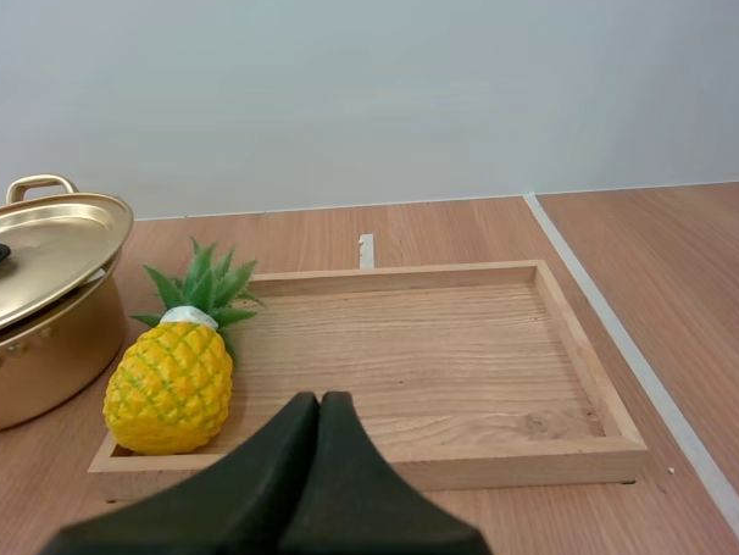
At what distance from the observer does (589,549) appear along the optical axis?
196mm

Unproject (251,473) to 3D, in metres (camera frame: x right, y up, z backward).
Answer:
(-0.018, -0.030, -0.070)

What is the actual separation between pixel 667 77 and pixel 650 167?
85mm

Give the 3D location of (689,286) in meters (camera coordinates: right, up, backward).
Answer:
(0.233, -0.006, -0.338)

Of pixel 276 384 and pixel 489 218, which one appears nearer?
pixel 276 384

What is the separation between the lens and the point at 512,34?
1.259 ft

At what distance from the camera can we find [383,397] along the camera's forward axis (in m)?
0.263

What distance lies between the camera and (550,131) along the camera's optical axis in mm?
434

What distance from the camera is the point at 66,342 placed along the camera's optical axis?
0.879 feet

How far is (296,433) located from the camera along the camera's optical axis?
8.8cm

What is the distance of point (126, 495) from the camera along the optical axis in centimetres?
22.9

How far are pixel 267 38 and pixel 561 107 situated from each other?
0.854 ft

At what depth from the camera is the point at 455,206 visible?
46.4 centimetres

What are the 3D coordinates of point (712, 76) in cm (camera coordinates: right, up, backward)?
(29.7, 17.4, -40.4)

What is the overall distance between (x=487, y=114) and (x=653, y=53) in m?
0.142

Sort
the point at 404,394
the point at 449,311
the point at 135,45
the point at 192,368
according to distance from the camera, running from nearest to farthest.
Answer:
the point at 192,368, the point at 404,394, the point at 449,311, the point at 135,45

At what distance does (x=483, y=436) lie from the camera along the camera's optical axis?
23.8 centimetres

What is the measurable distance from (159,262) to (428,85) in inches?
11.09

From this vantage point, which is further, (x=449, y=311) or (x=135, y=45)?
(x=135, y=45)

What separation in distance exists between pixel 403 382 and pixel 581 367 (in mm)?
101

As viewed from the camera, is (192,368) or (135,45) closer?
(192,368)

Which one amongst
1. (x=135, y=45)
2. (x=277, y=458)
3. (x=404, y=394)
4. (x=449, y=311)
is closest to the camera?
(x=277, y=458)

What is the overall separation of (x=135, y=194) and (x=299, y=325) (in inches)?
10.44
